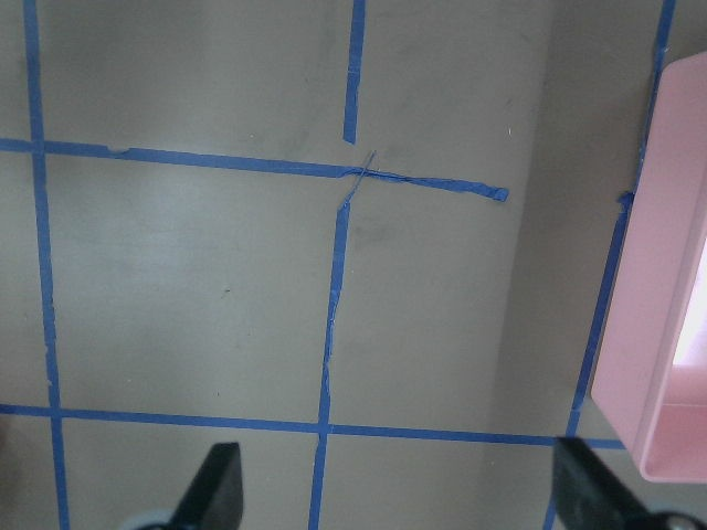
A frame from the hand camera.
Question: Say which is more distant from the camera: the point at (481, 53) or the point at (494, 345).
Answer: point at (494, 345)

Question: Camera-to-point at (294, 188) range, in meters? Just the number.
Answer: 0.417

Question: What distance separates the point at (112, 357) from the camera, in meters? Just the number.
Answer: 0.452

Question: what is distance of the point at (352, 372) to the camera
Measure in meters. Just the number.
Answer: 0.464

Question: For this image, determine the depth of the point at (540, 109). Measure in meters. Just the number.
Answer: 0.407

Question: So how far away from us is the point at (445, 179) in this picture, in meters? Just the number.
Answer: 0.420

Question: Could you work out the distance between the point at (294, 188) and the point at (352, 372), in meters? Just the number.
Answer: 0.173

